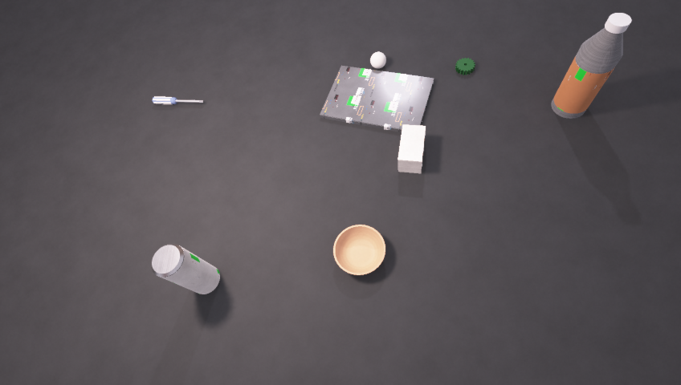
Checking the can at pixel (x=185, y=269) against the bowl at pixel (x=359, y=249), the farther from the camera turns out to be the bowl.
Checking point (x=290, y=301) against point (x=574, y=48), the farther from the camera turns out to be point (x=574, y=48).
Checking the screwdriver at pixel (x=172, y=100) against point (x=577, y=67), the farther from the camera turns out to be the screwdriver at pixel (x=172, y=100).
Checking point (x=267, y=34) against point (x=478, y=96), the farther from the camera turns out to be point (x=267, y=34).
